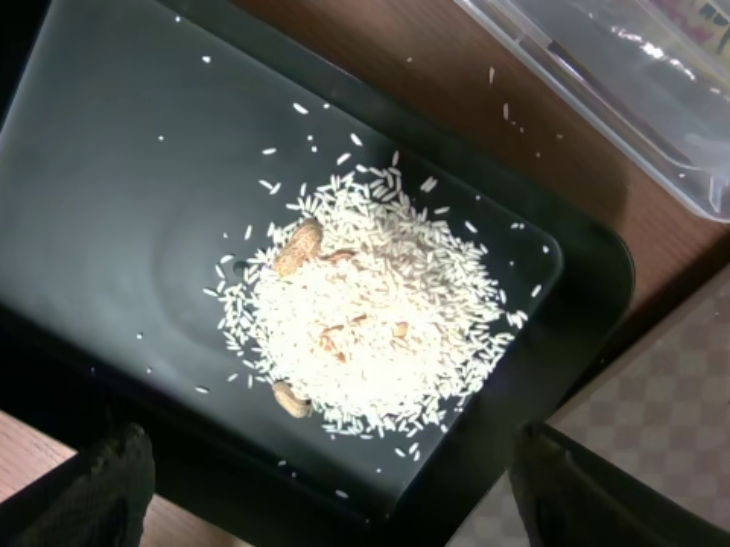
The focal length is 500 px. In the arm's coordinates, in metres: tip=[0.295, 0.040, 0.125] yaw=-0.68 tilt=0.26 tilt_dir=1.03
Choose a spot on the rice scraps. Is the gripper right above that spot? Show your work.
Rice scraps: at (359, 328)
Going straight down, the gripper lands at: (334, 296)
Offset right in the image ≈ 0.012 m
Offset up in the image ≈ -0.015 m
Image right, in the arm's axes = (cos(yaw), sin(yaw)) = (cos(-0.68), sin(-0.68)) = (0.778, -0.629)
Image up, in the arm's axes = (-sin(yaw), cos(yaw)) = (0.629, 0.778)
Move = offset right × image right + offset up × image up = 0.012 × (0.778, -0.629) + (-0.015) × (0.629, 0.778) = (0.000, -0.019) m
New position = tip + move = (0.295, 0.040) + (0.000, -0.019) = (0.295, 0.021) m
Length of the move = √(0.000² + (-0.019)²) = 0.019 m
Lined up (within 0.02 m)? 0.019 < 0.02, so yes
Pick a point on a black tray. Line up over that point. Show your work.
Black tray: at (35, 181)
Going straight down, the gripper lands at: (334, 296)
Offset right in the image ≈ -0.137 m
Offset up in the image ≈ 0.049 m
Image right, in the arm's axes = (cos(yaw), sin(yaw)) = (cos(-0.68), sin(-0.68)) = (0.778, -0.629)
Image up, in the arm's axes = (-sin(yaw), cos(yaw)) = (0.629, 0.778)
Move = offset right × image right + offset up × image up = -0.137 × (0.778, -0.629) + 0.049 × (0.629, 0.778) = (-0.076, 0.124) m
New position = tip + move = (0.295, 0.040) + (-0.076, 0.124) = (0.219, 0.164) m
Length of the move = √((-0.076)² + 0.124²) = 0.145 m
Already lined up (within 0.02 m)? 0.145 ≥ 0.02, so no
